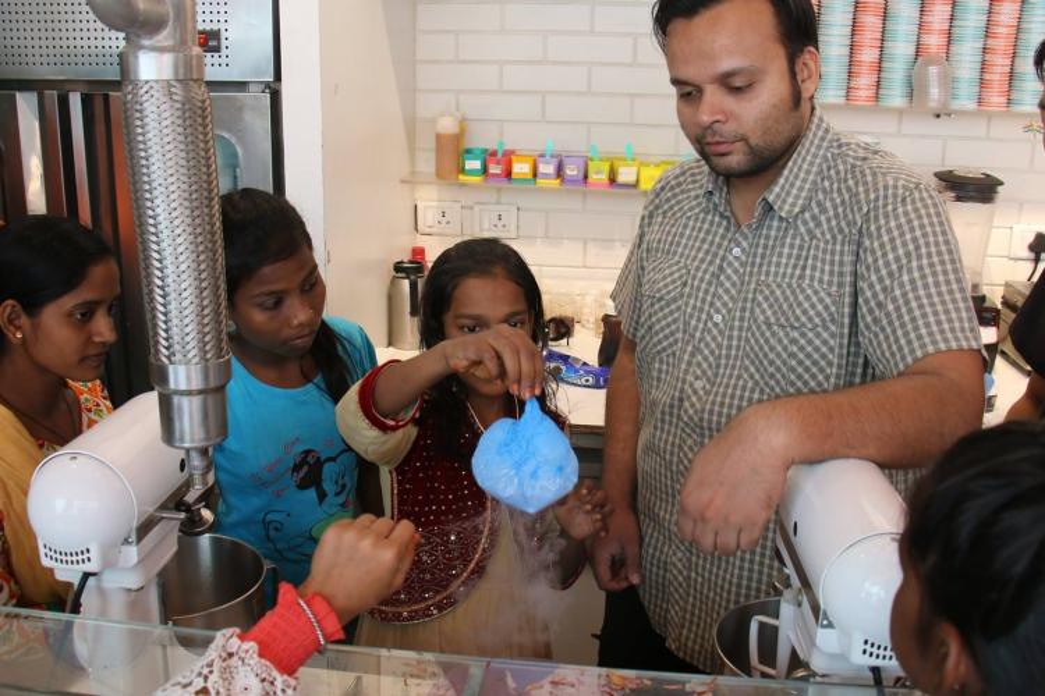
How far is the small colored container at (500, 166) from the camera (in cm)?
324.4
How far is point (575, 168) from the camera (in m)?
3.232
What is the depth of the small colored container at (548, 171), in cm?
322.5
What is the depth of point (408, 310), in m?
3.143
